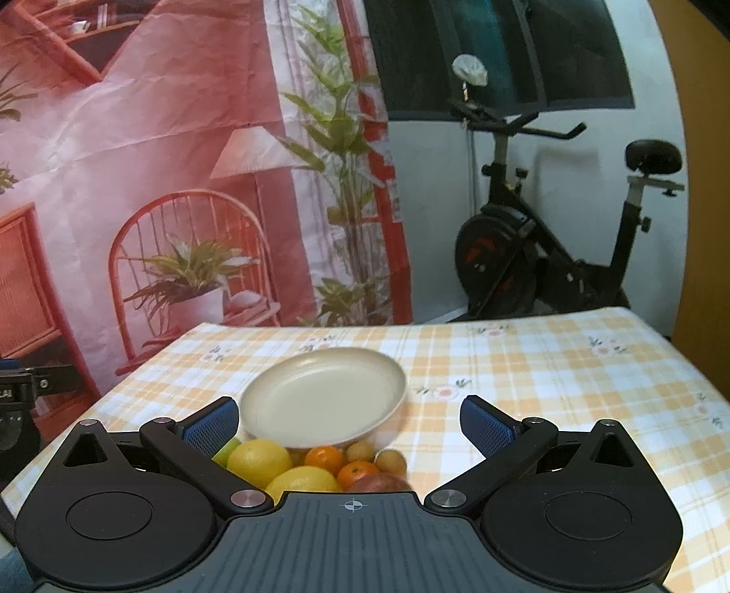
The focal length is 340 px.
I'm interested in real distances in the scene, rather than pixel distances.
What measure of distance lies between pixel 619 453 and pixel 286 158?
91.4 centimetres

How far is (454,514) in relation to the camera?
5.3 centimetres

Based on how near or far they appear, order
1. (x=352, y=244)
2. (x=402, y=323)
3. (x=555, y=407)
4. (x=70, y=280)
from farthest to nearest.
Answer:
(x=402, y=323) → (x=352, y=244) → (x=70, y=280) → (x=555, y=407)

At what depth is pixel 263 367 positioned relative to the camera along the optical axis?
1.671ft

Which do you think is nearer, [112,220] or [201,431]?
[201,431]

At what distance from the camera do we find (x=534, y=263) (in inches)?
45.97

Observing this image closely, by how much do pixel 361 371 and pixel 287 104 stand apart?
74.8 centimetres

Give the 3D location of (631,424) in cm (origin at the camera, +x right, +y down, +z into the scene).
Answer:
(28.6, 10.7, 24.4)

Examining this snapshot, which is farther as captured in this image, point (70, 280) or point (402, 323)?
point (402, 323)

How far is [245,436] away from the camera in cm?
36.0

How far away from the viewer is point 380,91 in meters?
0.937

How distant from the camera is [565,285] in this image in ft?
3.516

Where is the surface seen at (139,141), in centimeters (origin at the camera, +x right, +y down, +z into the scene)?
(-46.7, -39.3, 57.4)

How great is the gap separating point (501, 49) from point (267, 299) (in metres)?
1.758

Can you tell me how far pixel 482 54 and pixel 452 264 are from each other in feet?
4.052

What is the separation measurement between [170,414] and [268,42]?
0.927m

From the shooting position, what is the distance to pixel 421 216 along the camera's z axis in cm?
154.3

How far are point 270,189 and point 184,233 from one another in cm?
25.0

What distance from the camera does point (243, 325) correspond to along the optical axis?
849mm

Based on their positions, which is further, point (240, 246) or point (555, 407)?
point (240, 246)

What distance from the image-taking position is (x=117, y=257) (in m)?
0.613

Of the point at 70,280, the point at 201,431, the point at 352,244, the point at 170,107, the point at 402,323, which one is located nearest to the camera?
the point at 201,431

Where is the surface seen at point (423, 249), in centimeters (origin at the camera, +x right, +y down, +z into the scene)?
(35.7, -33.2, 159.6)
